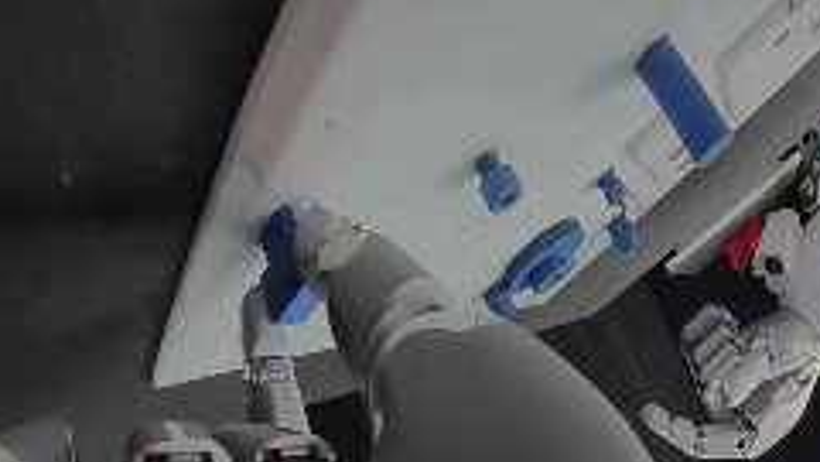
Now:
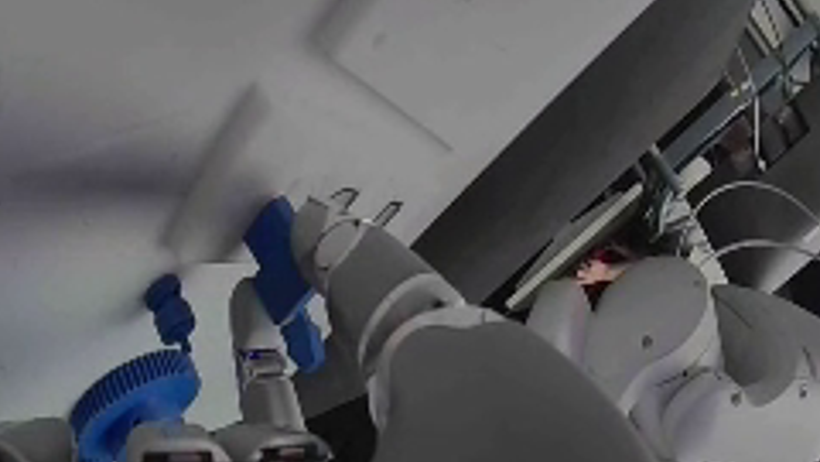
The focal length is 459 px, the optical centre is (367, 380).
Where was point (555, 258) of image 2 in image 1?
[718, 221]
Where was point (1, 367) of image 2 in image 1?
[543, 197]
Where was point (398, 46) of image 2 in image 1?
[745, 69]
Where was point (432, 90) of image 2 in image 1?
[743, 88]
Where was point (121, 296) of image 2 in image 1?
[598, 172]
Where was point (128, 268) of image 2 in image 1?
[611, 156]
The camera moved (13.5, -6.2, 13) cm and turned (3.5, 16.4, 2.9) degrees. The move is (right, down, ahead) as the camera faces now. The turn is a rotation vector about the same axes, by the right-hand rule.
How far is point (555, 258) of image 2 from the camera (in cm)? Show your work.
In image 1: (718, 221)
Lens distortion: too large to triangulate
Estimated depth: about 162.1 cm
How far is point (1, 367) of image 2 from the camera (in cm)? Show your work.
In image 1: (543, 197)
Lens distortion: too large to triangulate
Estimated depth: about 11.6 cm
